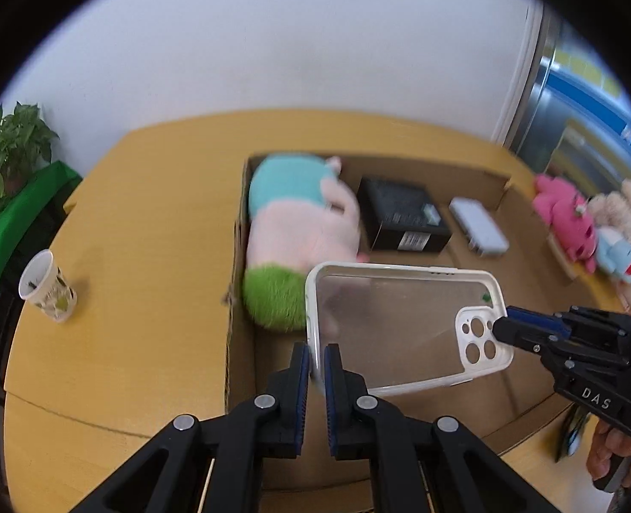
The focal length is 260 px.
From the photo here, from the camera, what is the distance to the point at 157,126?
2.030ft

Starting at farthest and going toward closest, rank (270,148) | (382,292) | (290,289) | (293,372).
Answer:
(270,148) → (290,289) → (382,292) → (293,372)

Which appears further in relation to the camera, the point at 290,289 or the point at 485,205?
the point at 485,205

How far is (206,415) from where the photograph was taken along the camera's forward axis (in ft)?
0.586

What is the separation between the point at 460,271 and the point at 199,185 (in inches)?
15.36

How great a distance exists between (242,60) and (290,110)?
21.3 centimetres

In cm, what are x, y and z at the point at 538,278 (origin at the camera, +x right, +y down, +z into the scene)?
(35.8, 2.5, 30.7)

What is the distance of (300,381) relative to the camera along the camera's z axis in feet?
0.291

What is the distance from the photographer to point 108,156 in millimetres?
500

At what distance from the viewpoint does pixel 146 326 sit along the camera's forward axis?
226mm

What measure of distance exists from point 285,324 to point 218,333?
8.7 centimetres

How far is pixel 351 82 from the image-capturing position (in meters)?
0.651

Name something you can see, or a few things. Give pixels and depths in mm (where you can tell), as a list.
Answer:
- paper cup (47, 288)
- black carton (405, 215): 293 mm
- yellow table (145, 224): 326 mm
- open cardboard box (477, 177): 365 mm
- clear phone case (405, 322)

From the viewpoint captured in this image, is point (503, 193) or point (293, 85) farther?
point (293, 85)

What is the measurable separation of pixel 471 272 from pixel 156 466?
20.7 cm

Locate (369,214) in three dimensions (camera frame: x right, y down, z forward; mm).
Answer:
(65, -51, 311)

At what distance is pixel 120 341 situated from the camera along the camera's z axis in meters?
0.210

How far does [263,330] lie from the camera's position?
0.230 metres
